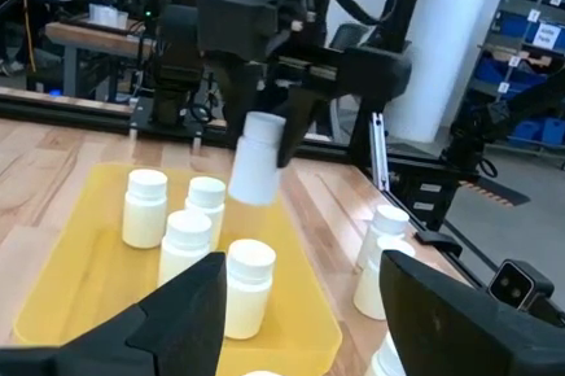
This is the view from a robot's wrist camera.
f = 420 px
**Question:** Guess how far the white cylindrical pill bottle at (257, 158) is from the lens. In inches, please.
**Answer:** The white cylindrical pill bottle at (257, 158) sits about 12.9 in away.

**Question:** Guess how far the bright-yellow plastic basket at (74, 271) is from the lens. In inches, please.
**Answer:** The bright-yellow plastic basket at (74, 271) sits about 13.3 in away.

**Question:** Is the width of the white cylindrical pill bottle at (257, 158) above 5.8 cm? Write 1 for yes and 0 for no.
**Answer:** 0

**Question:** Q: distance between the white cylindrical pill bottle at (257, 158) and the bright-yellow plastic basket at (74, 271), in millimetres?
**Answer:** About 173 mm apart.

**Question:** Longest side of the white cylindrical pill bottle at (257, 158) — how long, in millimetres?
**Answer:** Around 75 mm long.

